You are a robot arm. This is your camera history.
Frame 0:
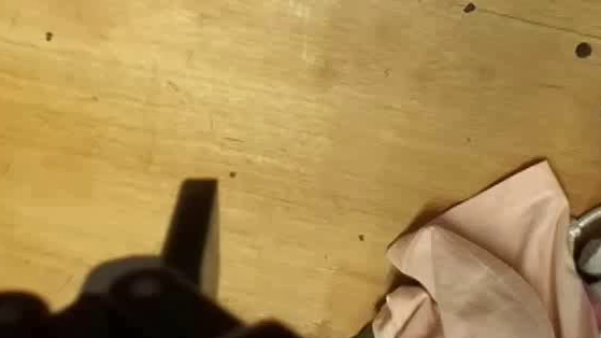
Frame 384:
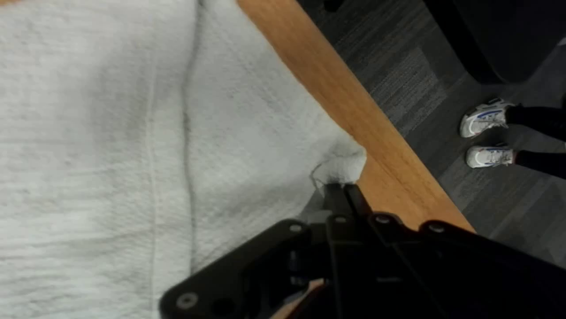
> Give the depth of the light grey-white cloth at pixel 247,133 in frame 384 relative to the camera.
The camera is 6.3 inches from the light grey-white cloth at pixel 247,133 in frame 384.
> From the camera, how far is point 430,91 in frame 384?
55.5 inches, roughly.
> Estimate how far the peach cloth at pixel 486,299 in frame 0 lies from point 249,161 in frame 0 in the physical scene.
I get 6.6 inches.
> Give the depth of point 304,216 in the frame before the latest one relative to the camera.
Roughly 20.5 inches from the viewpoint.
